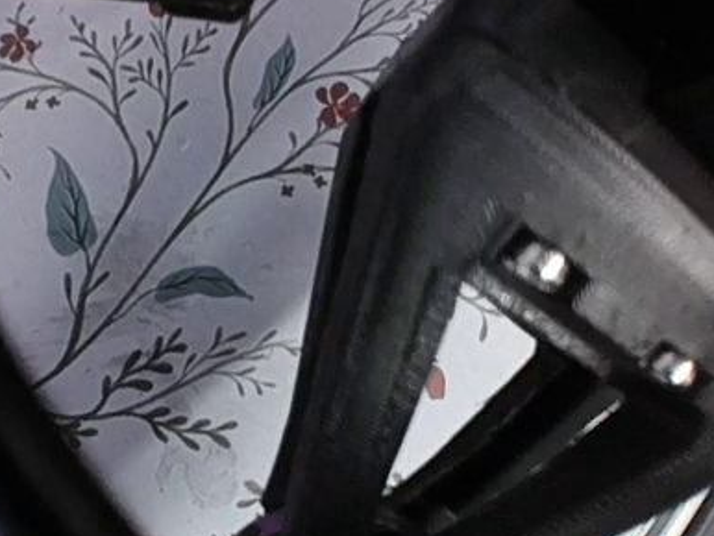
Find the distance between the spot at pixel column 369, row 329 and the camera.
6.3 centimeters
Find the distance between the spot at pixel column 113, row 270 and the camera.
16.5 centimeters
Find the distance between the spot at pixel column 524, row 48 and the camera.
5.2 centimeters
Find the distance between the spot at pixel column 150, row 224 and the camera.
17.0 centimeters
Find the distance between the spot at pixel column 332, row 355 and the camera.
6.6 centimeters
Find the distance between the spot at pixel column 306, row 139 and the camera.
18.9 centimeters
